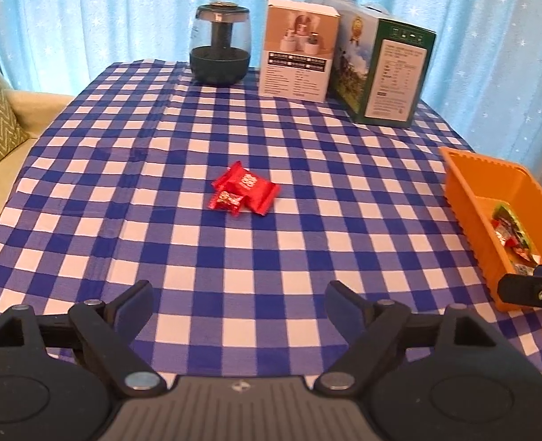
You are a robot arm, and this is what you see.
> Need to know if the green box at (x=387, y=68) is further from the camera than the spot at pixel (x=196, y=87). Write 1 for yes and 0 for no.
0
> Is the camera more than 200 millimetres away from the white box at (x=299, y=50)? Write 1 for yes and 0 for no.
1
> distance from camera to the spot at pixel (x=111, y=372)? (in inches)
2.4 inches
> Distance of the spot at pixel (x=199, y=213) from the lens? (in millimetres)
368 millimetres
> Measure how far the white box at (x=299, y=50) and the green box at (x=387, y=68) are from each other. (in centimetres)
16.6 centimetres
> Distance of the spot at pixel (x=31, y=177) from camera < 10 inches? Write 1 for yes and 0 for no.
0
